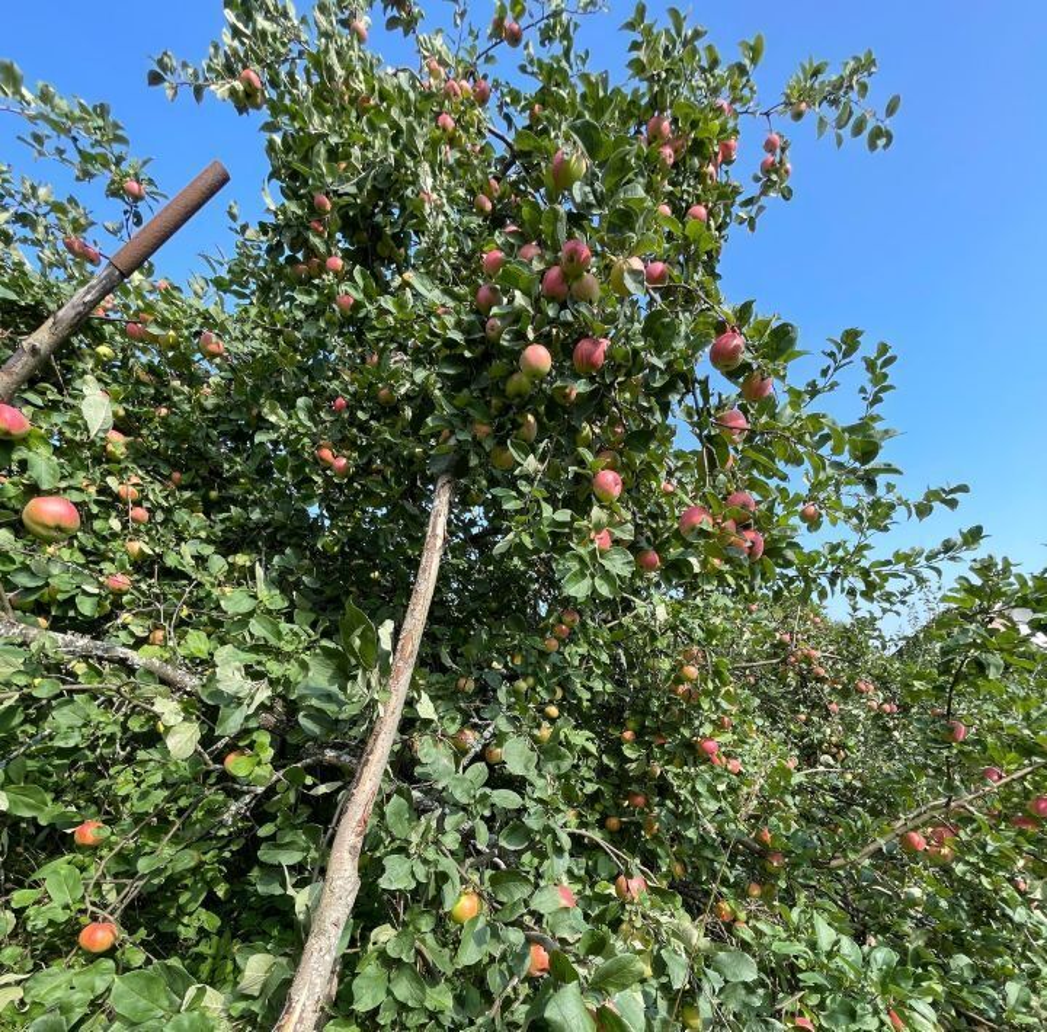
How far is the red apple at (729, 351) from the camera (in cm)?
115.8
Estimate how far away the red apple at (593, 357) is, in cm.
119.3
